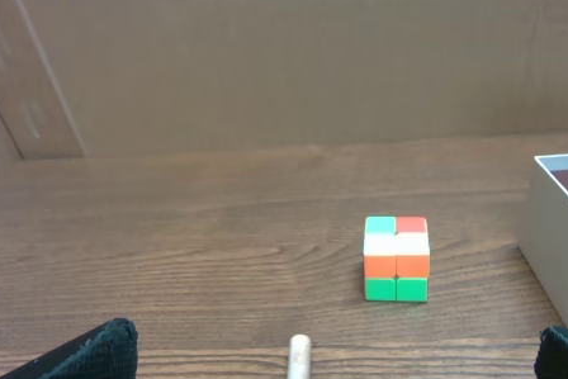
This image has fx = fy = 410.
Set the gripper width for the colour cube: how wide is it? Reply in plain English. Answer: The physical width of the colour cube comes out to 48mm.
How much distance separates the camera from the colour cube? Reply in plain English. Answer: The scene depth at the colour cube is 320mm.
